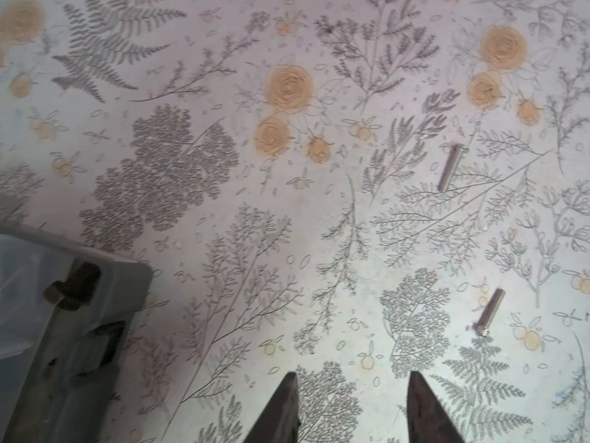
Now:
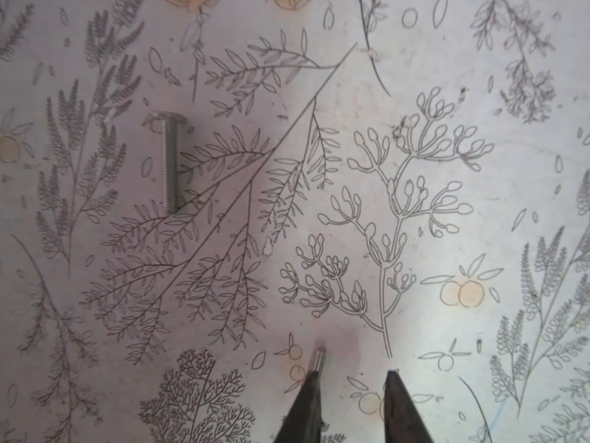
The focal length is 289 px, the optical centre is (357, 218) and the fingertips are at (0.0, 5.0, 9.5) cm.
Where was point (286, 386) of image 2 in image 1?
[474, 307]
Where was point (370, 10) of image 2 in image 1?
[562, 138]
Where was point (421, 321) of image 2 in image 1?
[558, 292]
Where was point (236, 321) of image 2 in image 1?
[456, 260]
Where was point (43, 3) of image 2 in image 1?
[409, 79]
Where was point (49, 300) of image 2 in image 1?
[353, 214]
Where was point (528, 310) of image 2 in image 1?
out of view
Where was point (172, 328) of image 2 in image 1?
[418, 252]
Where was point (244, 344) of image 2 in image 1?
[457, 274]
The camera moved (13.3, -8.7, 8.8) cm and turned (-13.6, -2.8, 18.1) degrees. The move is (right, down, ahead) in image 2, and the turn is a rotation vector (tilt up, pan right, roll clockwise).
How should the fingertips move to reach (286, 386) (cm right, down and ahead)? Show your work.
Match in image 1: (474, 307)
Lens distortion: small
With the camera's turn undone = (474, 307) rotated by (13.6, 2.8, -18.1) degrees = (498, 196)
Disparity in x = 498 - 286 = 212 px
Pixels from centre = 498 - 357 = 141 px
Depth = (focal length × move right - pixels from centre × move ahead) / disparity = (289 × 13.3 - 141 × 8.8) / 212 = (3843.7 - 1240.8) / 212 = 2602.9 / 212 = 12.3 cm
Right of the camera ≈ -3.0 cm
Down from the camera ≈ 6.7 cm
Offset = (right, down, depth) - fingertips = (-3.0, 6.7, 12.3) - (0.0, 5.0, 9.5) = (-3.0, 1.7, 2.8) cm
Between the fingers? no
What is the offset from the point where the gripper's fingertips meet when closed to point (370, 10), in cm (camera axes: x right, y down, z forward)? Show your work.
Match in image 1: (562, 138)
Lens distortion: small
With the camera's turn undone = (562, 138) rotated by (13.6, 2.8, -18.1) degrees = (560, -23)
Disparity in x = 560 - 370 = 190 px
Pixels from centre = 560 - 357 = 203 px
Depth = (focal length × move right - pixels from centre × move ahead) / disparity = (289 × 13.3 - 203 × 8.8) / 190 = (3843.7 - 1786.4) / 190 = 2057.3 / 190 = 10.8 cm
Right of the camera ≈ 0.5 cm
Down from the camera ≈ -7.3 cm
Offset = (right, down, depth) - fingertips = (0.5, -7.3, 10.8) - (0.0, 5.0, 9.5) = (0.5, -12.3, 1.3) cm
Between the fingers? no
